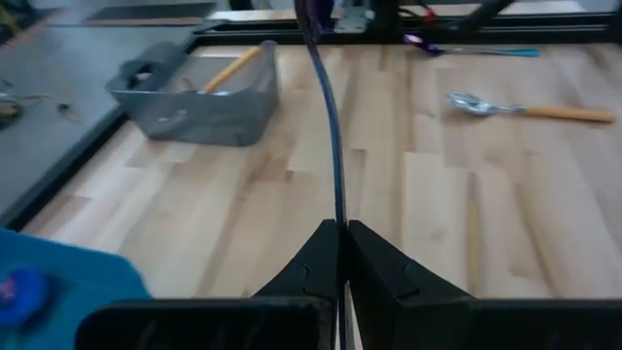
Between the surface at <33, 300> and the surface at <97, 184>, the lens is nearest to the surface at <33, 300>.
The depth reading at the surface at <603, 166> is 12.8 in.
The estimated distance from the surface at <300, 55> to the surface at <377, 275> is 21.6 in.
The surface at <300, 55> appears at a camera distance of 22.1 in.
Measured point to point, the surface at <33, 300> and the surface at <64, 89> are 111.1 in apart.
